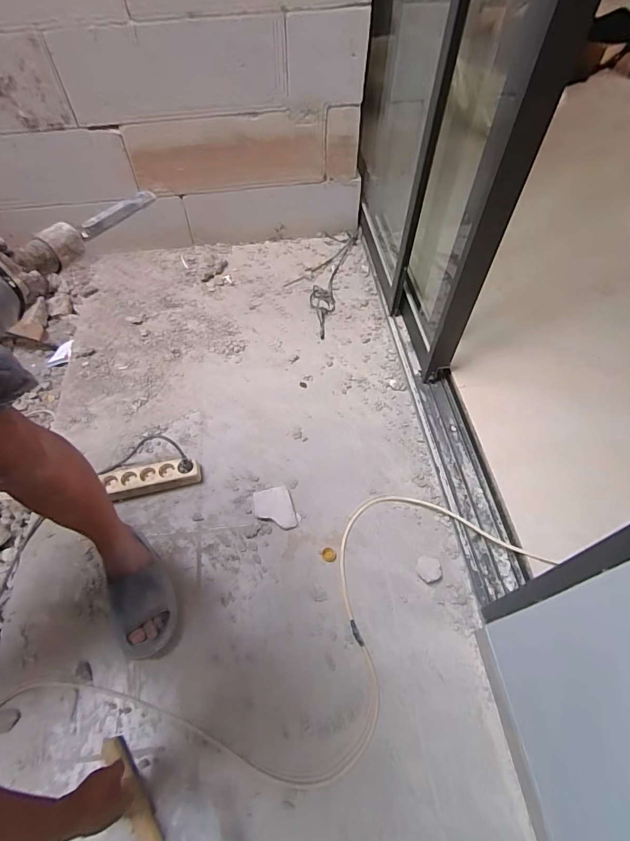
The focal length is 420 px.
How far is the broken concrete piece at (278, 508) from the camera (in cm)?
94.5
